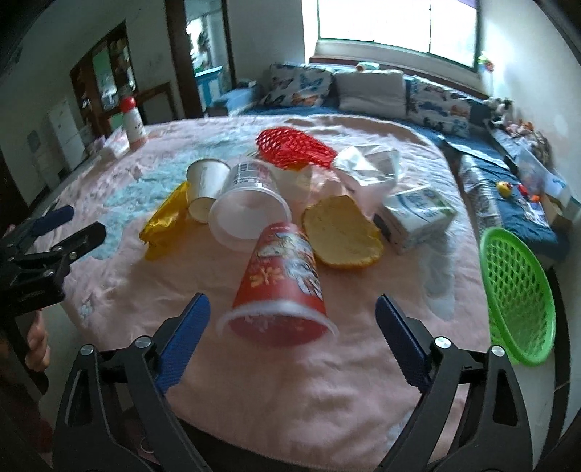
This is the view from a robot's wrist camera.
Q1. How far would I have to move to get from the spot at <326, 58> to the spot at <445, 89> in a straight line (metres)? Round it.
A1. 1.21 m

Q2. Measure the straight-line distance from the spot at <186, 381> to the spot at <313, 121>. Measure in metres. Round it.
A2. 0.61 m

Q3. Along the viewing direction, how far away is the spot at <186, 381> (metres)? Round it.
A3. 0.16 m

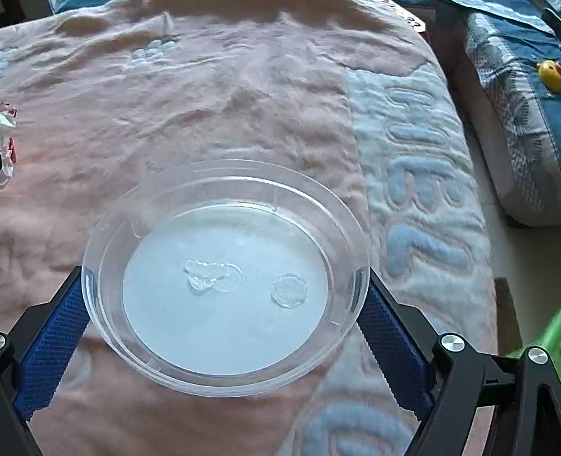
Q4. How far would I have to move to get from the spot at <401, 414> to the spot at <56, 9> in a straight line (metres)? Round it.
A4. 1.63 m

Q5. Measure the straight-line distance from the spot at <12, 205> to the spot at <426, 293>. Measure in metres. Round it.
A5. 0.26 m

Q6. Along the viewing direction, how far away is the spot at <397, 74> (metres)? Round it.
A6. 0.25 m

